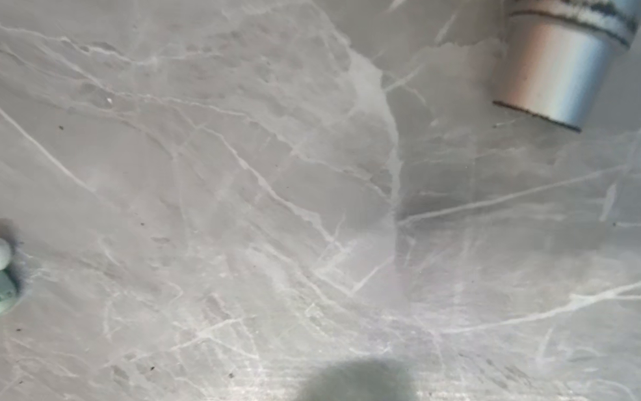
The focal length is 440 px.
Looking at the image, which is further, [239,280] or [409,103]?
[239,280]

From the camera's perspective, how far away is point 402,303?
146mm

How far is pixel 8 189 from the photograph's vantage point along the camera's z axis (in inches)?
7.11

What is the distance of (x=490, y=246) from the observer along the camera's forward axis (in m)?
0.136

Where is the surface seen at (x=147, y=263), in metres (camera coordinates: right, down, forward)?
(-0.062, 0.023, 0.170)

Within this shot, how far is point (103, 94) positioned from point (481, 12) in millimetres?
128

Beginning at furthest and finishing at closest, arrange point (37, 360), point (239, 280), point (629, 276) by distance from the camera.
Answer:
point (37, 360), point (239, 280), point (629, 276)

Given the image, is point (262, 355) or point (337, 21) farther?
point (262, 355)

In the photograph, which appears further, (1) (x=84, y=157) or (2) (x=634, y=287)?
(1) (x=84, y=157)

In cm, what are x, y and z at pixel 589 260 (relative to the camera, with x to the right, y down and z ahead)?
(8.6, 1.8, 12.8)

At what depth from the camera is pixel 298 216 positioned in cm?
15.2

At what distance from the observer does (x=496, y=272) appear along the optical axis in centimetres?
13.7

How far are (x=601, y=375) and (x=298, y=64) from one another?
0.138 m

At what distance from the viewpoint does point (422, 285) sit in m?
0.144

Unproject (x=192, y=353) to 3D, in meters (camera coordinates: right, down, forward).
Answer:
(-0.047, 0.055, 0.170)

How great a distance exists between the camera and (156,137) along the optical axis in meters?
0.162

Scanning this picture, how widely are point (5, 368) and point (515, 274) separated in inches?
8.07

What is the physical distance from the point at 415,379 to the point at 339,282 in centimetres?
4.2

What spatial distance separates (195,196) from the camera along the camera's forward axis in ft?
0.528

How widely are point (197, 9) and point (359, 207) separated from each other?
3.13 inches

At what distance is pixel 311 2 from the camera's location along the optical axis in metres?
0.142

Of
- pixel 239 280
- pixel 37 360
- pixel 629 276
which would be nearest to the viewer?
pixel 629 276

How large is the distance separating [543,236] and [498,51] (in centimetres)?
5.5
